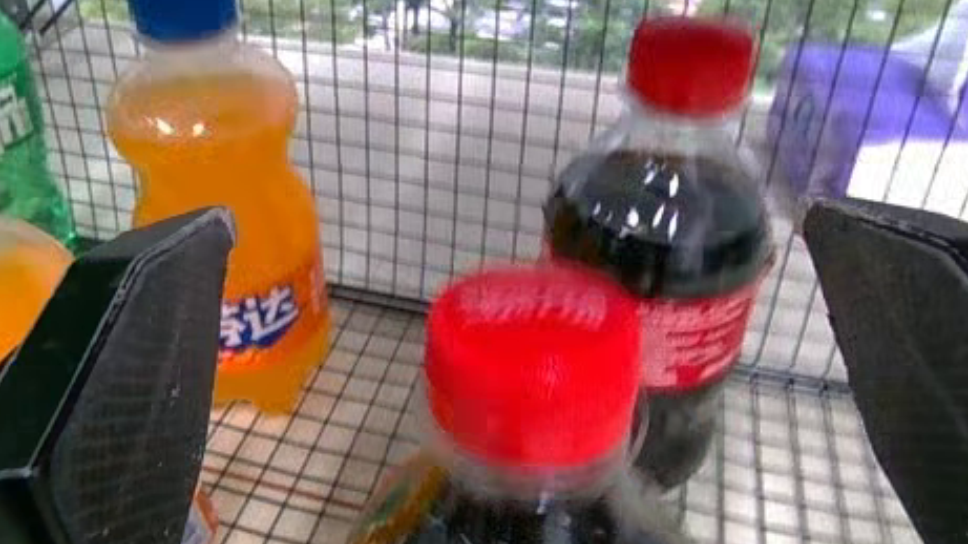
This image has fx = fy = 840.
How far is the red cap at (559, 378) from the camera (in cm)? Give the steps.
True span ≈ 3.2 cm
Edge pixels: (425, 378), (641, 378)
Span in pixels = 641 - 425 = 216 px
Depth = focal length * true span / span in pixels = 840 * 3.2 / 216 = 12.4 cm
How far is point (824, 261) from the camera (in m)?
0.098
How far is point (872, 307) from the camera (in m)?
0.087
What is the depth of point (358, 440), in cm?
29.9
